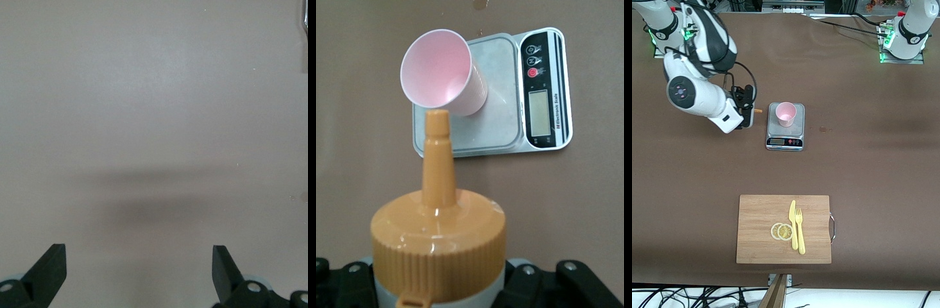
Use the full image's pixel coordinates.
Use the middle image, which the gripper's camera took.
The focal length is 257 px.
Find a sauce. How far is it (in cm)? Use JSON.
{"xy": [438, 246], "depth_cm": 7.8}
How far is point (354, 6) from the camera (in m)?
0.46
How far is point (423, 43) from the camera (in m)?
0.25
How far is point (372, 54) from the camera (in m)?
0.43
